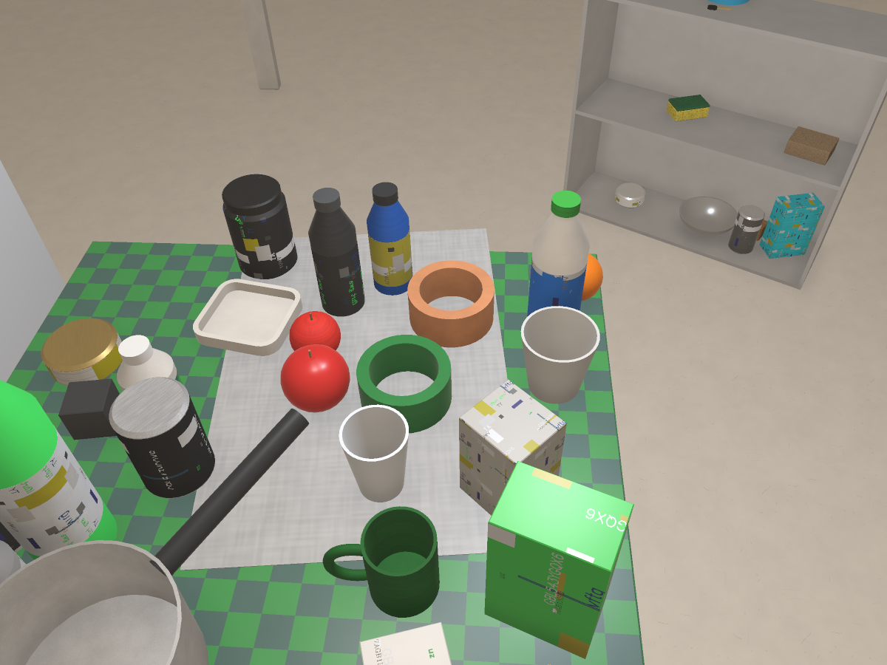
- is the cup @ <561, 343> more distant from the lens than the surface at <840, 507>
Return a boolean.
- false
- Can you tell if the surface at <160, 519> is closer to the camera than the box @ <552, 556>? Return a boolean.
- false
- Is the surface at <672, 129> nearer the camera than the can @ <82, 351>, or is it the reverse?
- the can @ <82, 351>
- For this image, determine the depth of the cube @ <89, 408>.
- 79.0 centimeters
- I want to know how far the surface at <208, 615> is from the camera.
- 67.9 centimeters
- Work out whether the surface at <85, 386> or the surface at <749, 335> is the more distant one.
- the surface at <749, 335>
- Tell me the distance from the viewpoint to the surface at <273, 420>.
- 83.1 centimeters
